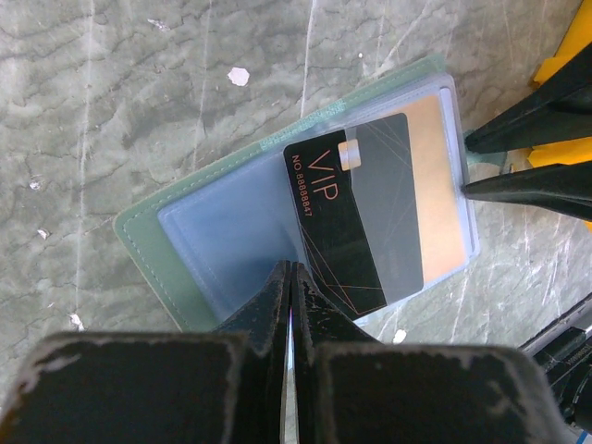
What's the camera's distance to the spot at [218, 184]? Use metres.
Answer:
0.13 metres.
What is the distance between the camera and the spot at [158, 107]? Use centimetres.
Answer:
12 centimetres.
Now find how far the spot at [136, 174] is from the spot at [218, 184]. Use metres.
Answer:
0.03 metres.
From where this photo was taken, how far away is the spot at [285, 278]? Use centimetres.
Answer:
12 centimetres.
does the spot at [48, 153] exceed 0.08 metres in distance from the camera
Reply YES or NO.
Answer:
YES.
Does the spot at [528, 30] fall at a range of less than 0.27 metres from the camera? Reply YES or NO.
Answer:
YES.
